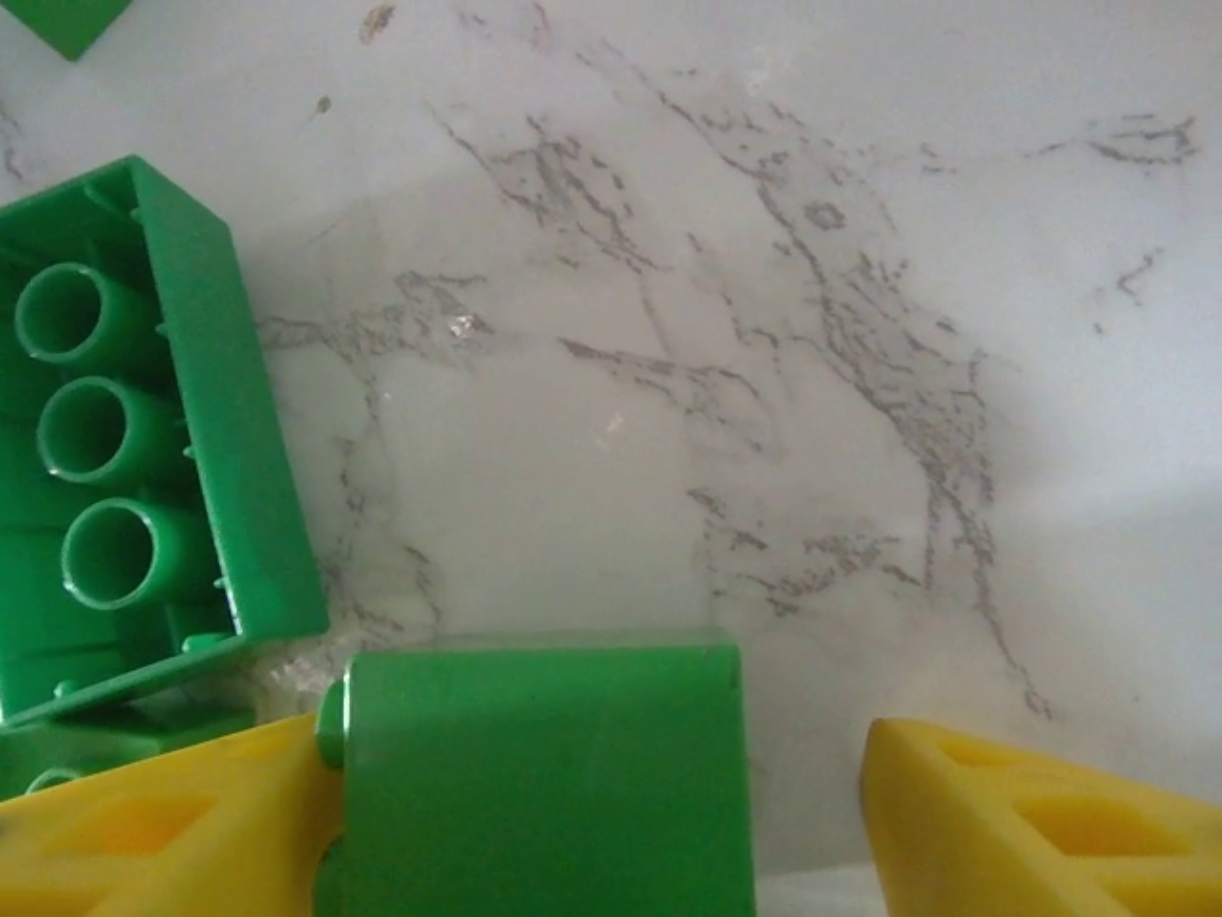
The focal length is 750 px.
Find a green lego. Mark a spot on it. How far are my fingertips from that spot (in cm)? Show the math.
Where the fingertips would meet: pixel (615, 754), depth ≈ 9.3 cm
Green lego: pixel (548, 778), depth ≈ 6.8 cm
Forward = object depth - fingertip depth = 6.8 - 9.3 = -2.5 cm
Right of the fingertips ≈ -0.6 cm
Down from the fingertips ≈ -0.7 cm
Total distance = sqrt(forward^2 + right^2 + down^2) = sqrt((-2.5)^2 + (-0.6)^2 + (-0.7)^2) = 2.7 cm
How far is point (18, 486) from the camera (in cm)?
9.1
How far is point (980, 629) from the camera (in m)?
0.096
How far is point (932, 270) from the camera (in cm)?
10.4
